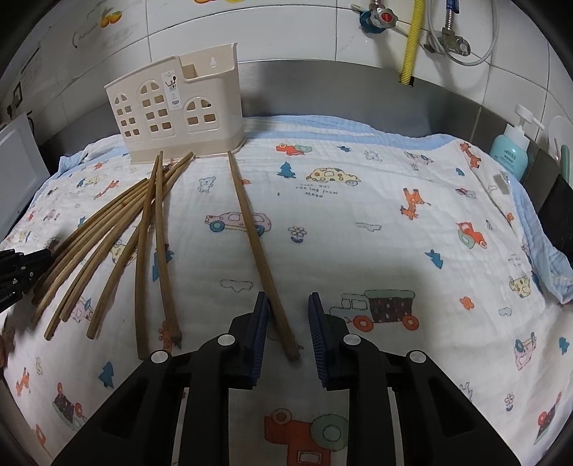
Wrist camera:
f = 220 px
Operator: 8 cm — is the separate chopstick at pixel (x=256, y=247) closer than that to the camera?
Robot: no
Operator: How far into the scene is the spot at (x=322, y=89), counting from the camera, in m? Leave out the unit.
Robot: 0.288
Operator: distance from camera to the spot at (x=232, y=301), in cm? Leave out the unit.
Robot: 13.1
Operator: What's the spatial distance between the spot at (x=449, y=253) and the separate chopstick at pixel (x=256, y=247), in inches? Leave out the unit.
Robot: 6.2
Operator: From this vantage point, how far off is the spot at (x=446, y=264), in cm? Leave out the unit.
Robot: 14.2
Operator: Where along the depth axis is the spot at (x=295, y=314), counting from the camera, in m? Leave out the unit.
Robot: 0.125
